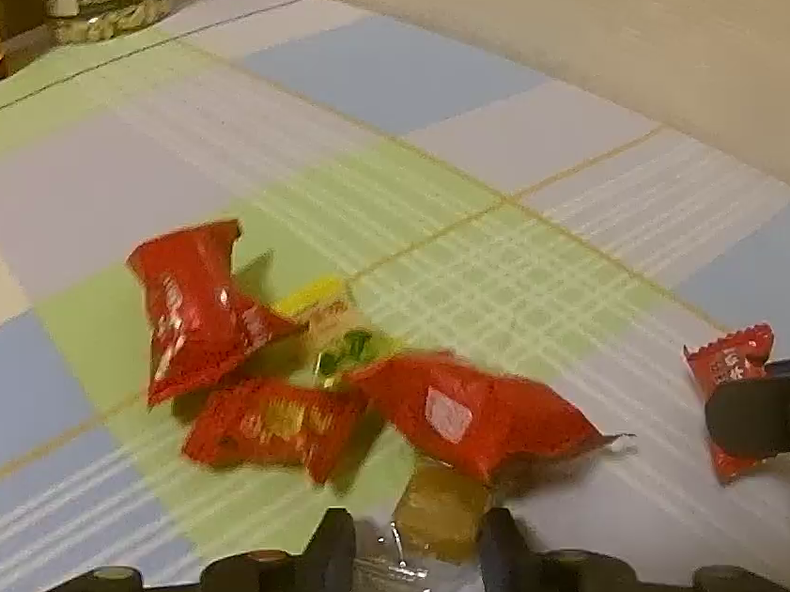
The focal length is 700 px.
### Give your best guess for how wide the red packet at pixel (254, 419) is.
22 millimetres

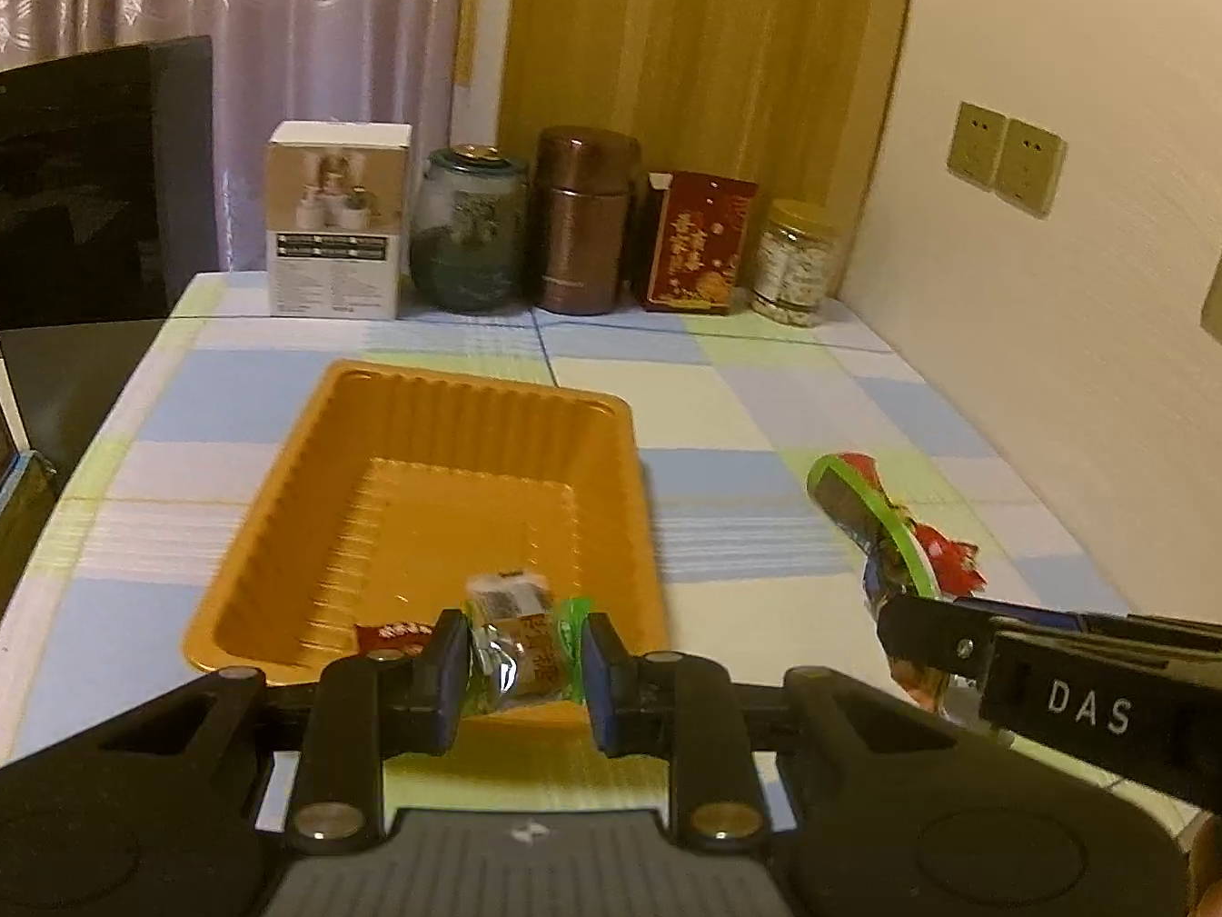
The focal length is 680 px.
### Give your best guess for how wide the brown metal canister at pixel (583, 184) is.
99 millimetres

